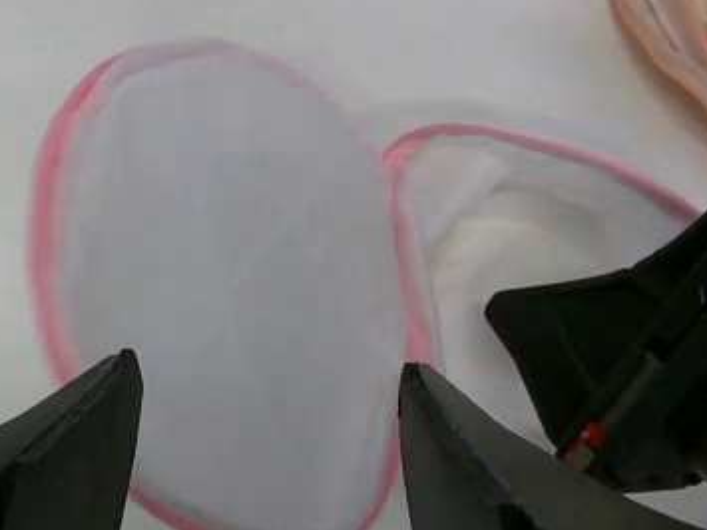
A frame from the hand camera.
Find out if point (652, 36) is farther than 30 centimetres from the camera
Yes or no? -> Yes.
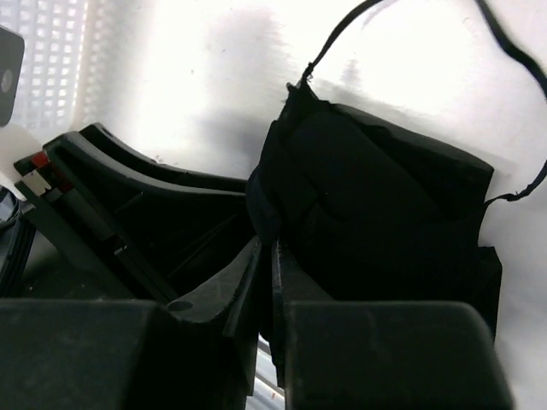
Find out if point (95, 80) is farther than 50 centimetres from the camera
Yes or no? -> No.
